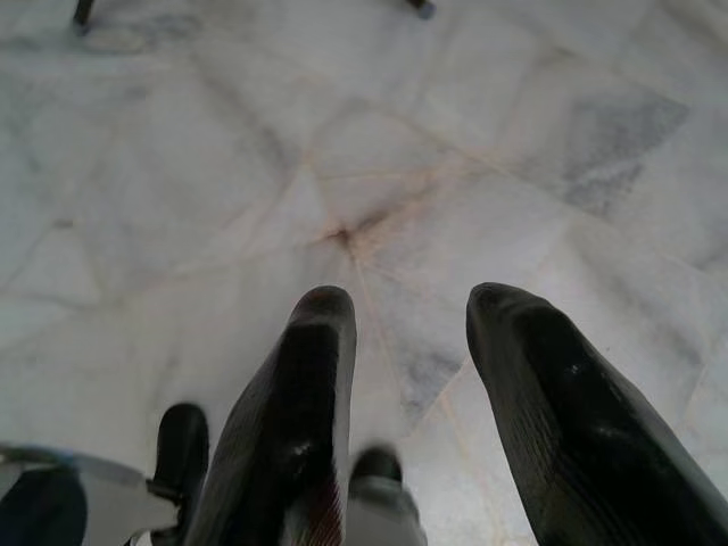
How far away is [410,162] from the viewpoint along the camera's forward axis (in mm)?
743

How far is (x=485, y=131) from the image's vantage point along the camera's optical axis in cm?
75.7

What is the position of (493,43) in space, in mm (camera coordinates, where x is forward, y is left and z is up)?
(823, -233, 414)

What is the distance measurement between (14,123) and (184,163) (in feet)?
1.219

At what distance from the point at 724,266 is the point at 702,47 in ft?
1.408

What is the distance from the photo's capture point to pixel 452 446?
0.635 m

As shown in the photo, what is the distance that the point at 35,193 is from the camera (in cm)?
81.1

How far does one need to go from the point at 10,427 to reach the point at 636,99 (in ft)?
3.701

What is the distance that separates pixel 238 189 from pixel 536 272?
1.607ft

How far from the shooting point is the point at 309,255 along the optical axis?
0.712 m

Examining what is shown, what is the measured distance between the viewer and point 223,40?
2.805 feet

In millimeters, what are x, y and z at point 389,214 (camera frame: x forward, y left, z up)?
(721, -40, 91)

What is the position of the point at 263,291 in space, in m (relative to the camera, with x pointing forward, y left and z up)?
(0.702, 0.154, -0.030)

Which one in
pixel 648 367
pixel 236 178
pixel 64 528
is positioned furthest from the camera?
pixel 236 178

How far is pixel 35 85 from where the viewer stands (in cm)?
87.3

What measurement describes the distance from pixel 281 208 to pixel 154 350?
0.290m

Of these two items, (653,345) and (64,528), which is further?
(653,345)

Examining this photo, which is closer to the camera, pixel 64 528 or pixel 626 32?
pixel 64 528

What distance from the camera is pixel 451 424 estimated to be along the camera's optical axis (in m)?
0.642

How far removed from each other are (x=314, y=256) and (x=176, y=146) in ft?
1.100

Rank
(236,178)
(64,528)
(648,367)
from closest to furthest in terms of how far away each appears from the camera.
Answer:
(64,528) → (648,367) → (236,178)

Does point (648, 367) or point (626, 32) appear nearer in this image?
point (648, 367)

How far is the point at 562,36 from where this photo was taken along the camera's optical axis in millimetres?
830
